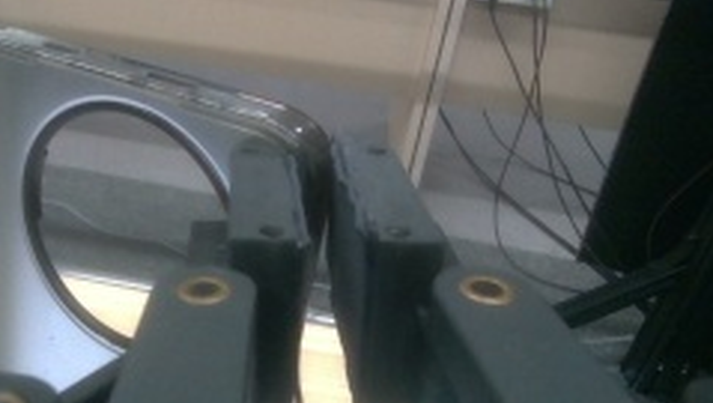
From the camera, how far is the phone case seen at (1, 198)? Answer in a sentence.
From the viewpoint of this photo, the phone case seen at (1, 198) is 0.5 ft away.

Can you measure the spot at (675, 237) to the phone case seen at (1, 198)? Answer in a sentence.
From the spot at (675, 237) to the phone case seen at (1, 198) it is 4.6 ft.

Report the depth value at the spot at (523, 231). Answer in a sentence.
The depth at the spot at (523, 231) is 5.8 ft.

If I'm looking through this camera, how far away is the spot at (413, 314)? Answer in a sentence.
The picture puts the spot at (413, 314) at a depth of 0.3 ft.

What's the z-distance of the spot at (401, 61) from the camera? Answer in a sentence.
From the viewpoint of this photo, the spot at (401, 61) is 5.1 ft away.

